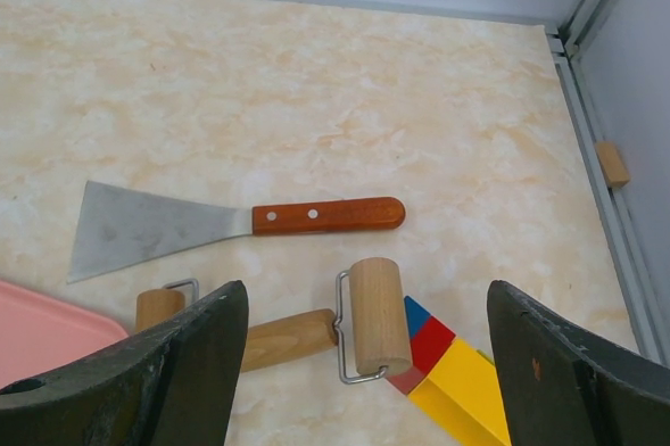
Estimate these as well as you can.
Please say whether the metal scraper blade appears left or right of the wooden rolling pin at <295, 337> in the photo.
left
The location of the wooden roller at <382, 343>: how do I move the metal scraper blade at <138, 226> there, using the camera's left/right, up/down and forward/back? Measure in cm. Positive means right and up and forward.
(+18.1, -5.8, -11.1)
Judging by the image, which way, down or up, should the wooden rolling pin go to reach the metal scraper blade?
up
From what you can see, is the wooden roller too wide to fit between fingers opened to 7 cm? Return a boolean.
False
